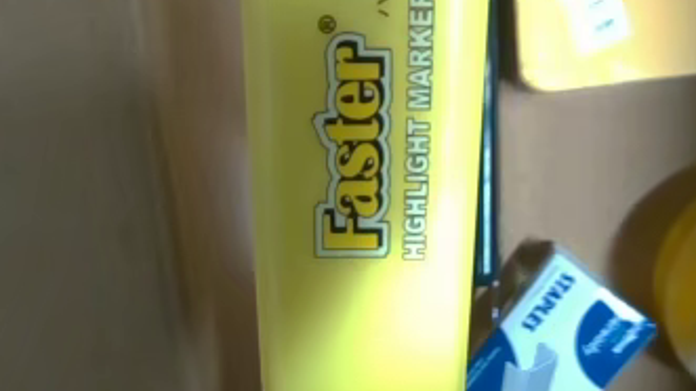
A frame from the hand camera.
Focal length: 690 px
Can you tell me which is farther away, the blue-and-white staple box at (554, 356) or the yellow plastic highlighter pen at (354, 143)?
The blue-and-white staple box.
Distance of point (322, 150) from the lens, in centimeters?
About 7.0 cm.
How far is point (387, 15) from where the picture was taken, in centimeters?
About 6.9 cm.
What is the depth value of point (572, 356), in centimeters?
About 15.9 cm.
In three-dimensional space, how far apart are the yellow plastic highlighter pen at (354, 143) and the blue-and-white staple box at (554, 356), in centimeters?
About 11.1 cm.
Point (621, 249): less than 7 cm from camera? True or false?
False.
